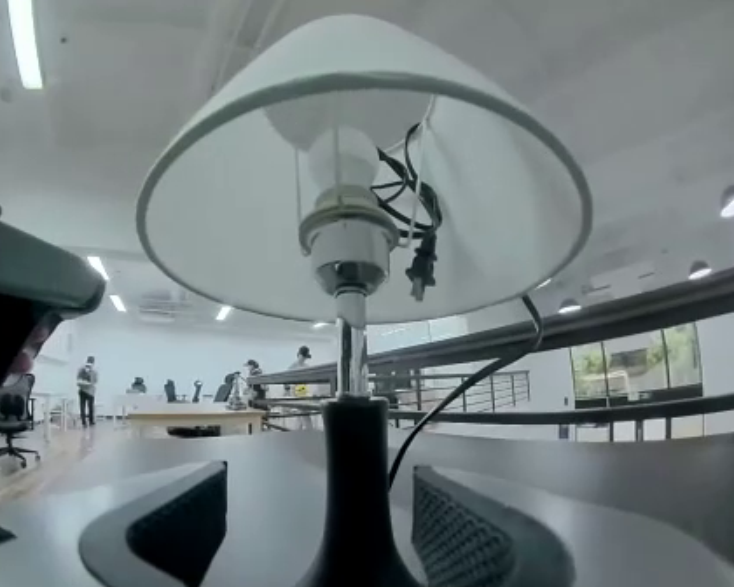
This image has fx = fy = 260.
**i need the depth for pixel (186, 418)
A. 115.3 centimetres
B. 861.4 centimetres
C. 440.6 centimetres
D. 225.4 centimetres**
A

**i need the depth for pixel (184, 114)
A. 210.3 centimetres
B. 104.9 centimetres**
A

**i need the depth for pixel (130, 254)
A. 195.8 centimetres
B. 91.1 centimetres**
A

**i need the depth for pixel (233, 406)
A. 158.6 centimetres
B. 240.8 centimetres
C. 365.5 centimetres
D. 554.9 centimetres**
A

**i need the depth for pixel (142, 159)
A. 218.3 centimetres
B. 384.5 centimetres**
A

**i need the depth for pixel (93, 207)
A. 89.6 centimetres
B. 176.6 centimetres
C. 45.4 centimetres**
B

